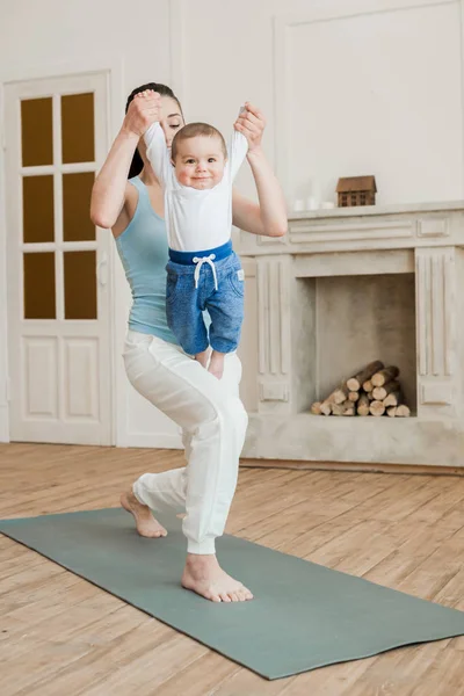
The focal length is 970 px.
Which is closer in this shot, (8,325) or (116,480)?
(116,480)

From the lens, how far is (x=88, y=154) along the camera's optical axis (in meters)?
5.95

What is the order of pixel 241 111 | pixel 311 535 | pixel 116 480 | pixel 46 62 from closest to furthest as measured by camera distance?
pixel 241 111 → pixel 311 535 → pixel 116 480 → pixel 46 62

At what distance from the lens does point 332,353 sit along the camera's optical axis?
5301 mm

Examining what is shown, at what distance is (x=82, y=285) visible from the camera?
5988 millimetres

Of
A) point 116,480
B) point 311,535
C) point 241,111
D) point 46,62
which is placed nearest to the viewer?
point 241,111

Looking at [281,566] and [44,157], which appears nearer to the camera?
[281,566]

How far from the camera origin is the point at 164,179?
251 centimetres

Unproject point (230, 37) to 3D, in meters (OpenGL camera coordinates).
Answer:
(-0.01, 1.77, -5.55)

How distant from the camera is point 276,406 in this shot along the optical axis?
4.95 metres

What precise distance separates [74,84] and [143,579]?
13.2ft

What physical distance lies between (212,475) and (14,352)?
13.2 ft

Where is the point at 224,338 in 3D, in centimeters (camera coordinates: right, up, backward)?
(-2, 3, -252)

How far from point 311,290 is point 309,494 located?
4.75 feet

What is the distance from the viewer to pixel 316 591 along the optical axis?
256 centimetres

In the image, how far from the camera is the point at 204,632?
2205 mm

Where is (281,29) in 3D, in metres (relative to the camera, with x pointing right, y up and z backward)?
(0.27, 1.75, -5.36)

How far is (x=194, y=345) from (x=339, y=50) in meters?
3.22

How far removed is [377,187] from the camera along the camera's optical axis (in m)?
5.14

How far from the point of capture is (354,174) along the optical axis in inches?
205

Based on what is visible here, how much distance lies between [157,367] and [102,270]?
11.3 feet

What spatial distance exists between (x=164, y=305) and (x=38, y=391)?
3.64m

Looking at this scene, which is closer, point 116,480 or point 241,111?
point 241,111
